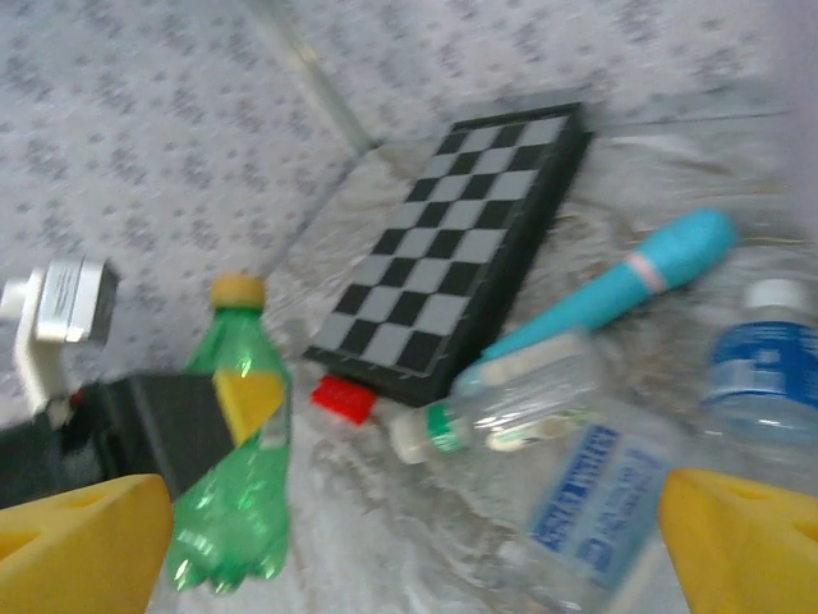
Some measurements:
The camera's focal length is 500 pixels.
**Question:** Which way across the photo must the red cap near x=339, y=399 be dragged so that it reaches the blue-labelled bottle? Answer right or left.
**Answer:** right

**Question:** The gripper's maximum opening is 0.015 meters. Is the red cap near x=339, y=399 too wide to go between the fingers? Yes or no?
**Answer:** yes

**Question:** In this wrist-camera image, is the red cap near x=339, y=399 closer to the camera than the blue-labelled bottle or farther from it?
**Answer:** farther

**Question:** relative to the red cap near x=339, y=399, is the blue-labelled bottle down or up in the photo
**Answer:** down

